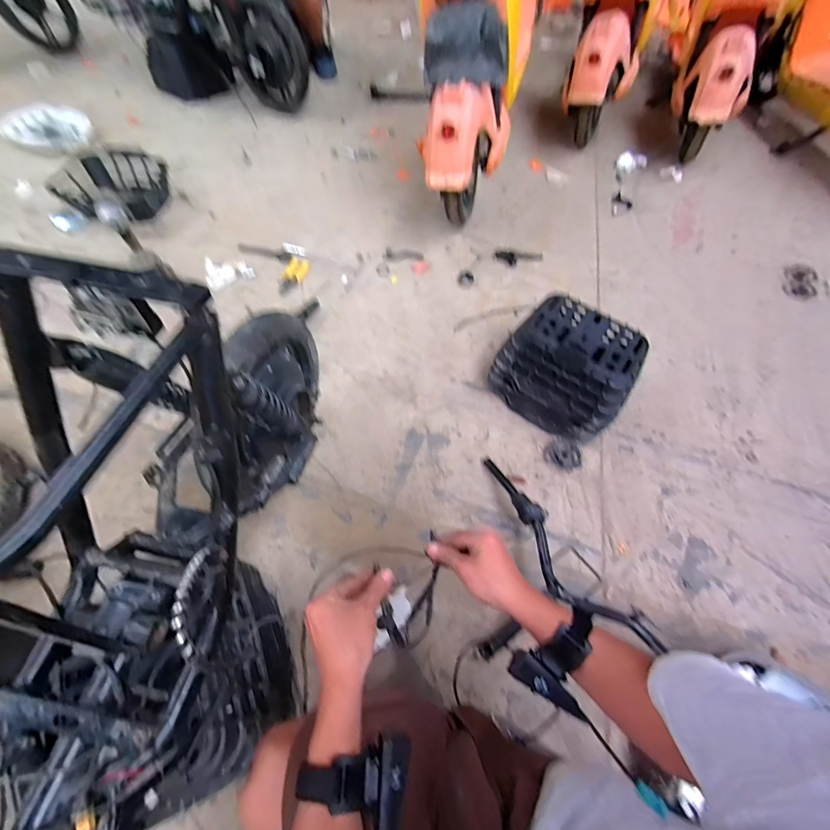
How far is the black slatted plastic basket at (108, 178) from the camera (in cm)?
132.5
